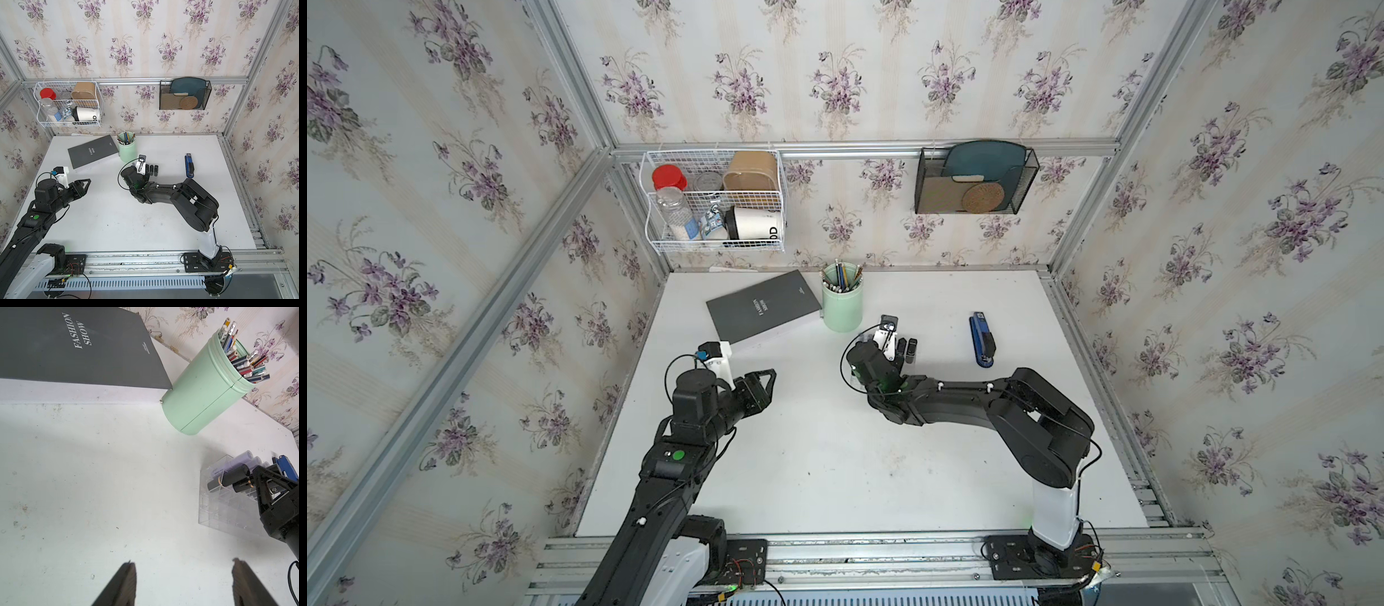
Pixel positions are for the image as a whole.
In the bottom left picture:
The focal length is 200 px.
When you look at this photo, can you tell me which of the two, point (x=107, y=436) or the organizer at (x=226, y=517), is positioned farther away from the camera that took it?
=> the organizer at (x=226, y=517)
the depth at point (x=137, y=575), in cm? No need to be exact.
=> 26 centimeters
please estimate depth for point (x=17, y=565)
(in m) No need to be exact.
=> 0.21 meters
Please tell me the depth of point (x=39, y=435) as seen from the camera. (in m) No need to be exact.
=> 0.27 meters
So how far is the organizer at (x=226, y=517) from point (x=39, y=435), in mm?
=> 321 millimeters
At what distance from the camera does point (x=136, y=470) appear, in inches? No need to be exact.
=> 12 inches
